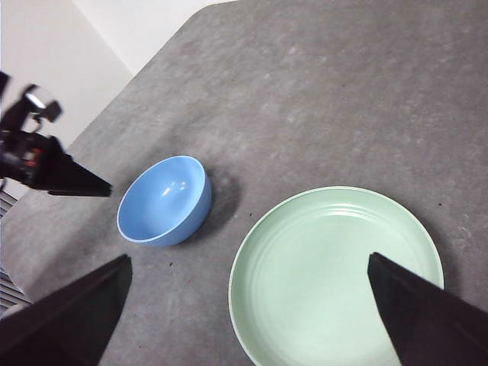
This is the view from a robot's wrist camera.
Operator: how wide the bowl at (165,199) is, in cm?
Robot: 12.9cm
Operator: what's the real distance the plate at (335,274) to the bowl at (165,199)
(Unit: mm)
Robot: 275mm
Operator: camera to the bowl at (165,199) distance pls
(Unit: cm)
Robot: 50.5cm
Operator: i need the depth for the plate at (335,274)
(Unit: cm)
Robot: 34.1cm
